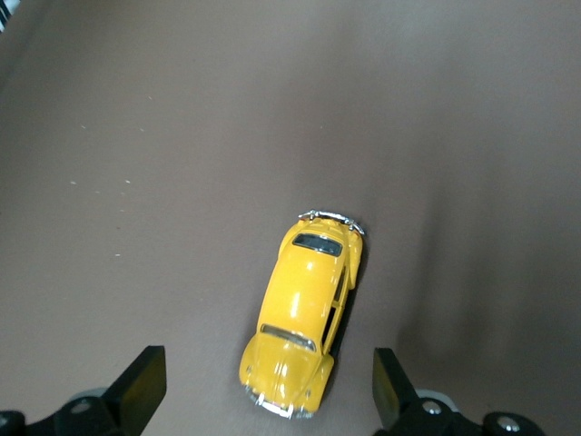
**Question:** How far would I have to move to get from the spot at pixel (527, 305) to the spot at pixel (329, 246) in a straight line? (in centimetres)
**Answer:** Approx. 10.7 cm.

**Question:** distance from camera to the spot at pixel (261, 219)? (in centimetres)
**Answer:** Approx. 22.4 cm.

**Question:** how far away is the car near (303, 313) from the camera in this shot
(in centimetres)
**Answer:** Approx. 16.9 cm.

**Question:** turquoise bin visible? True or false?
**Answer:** False.

